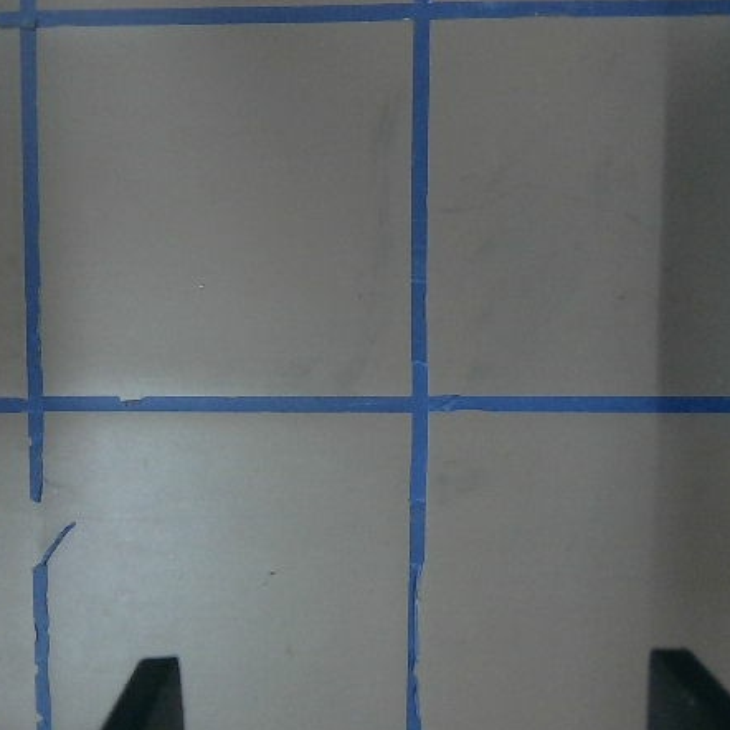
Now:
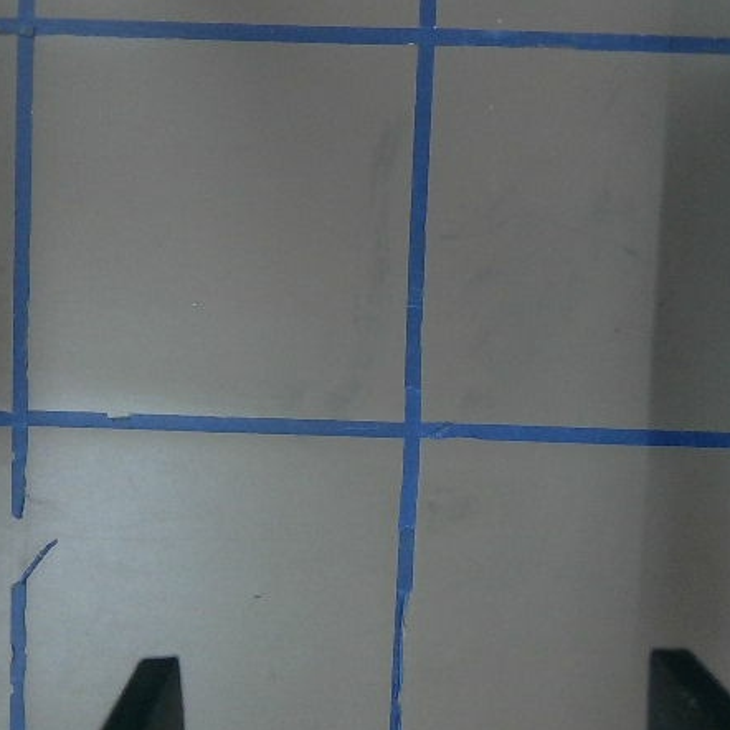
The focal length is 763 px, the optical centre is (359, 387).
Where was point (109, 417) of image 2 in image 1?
[122, 400]
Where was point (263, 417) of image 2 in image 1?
[272, 395]
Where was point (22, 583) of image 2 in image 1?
[43, 566]
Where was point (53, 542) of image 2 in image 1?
[71, 525]
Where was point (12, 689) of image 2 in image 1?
[37, 669]
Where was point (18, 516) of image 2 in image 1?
[37, 500]
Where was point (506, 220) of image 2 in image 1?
[507, 191]
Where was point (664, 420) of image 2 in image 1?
[674, 386]
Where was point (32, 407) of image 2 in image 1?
[46, 392]
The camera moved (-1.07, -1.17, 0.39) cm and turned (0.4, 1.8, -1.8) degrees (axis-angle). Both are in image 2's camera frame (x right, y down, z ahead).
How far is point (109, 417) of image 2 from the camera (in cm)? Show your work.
Same point in image 1: (122, 400)
Lens distortion: small
With the camera's turn undone = (122, 400) rotated by (-0.4, -1.8, 1.8) degrees = (95, 398)
Shift in y = 398 - 417 = -19 px
Pixels from centre = 398 - 387 = 11 px
Depth = (focal length * move down - pixels from centre * move ahead) / shift = (763 * (-1.17) - 11 * 0.39) / (-19) = (-892.71 - 4.29) / (-19) = -897 / (-19) = 47.2 cm
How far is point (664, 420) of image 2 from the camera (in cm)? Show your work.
Same point in image 1: (674, 386)
Lens distortion: small
With the camera's turn undone = (674, 386) rotated by (-0.4, -1.8, 1.8) degrees = (646, 401)
Shift in y = 401 - 420 = -19 px
Pixels from centre = 401 - 387 = 14 px
Depth = (focal length * move down - pixels from centre * move ahead) / shift = (763 * (-1.17) - 14 * 0.39) / (-19) = (-892.71 - 5.46) / (-19) = -898.17 / (-19) = 47.3 cm
